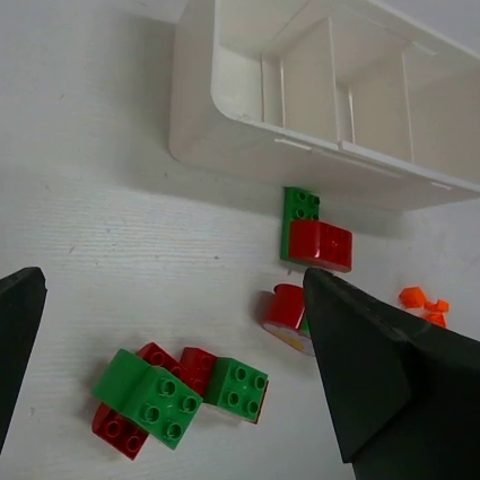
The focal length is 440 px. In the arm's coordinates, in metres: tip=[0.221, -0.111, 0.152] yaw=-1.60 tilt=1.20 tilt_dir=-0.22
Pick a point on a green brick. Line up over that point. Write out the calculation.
Green brick: at (235, 389)
Going straight down, the gripper lands at: (81, 312)
Offset right in the image ≈ 0.092 m
Offset up in the image ≈ -0.048 m
Image right, in the arm's axes = (cos(yaw), sin(yaw)) = (cos(-1.60), sin(-1.60)) = (-0.029, -1.000)
Image up, in the arm's axes = (-sin(yaw), cos(yaw)) = (1.000, -0.029)
Move = offset right * image right + offset up * image up = 0.092 * (-0.029, -1.000) + (-0.048) * (1.000, -0.029) = (-0.051, -0.091) m
Target = tip + move = (0.221, -0.111) + (-0.051, -0.091) = (0.170, -0.202) m
Length of the move = sqrt((-0.051)^2 + (-0.091)^2) = 0.104 m
Lined up before the move (within 0.02 m)? 0.104 >= 0.02, so no
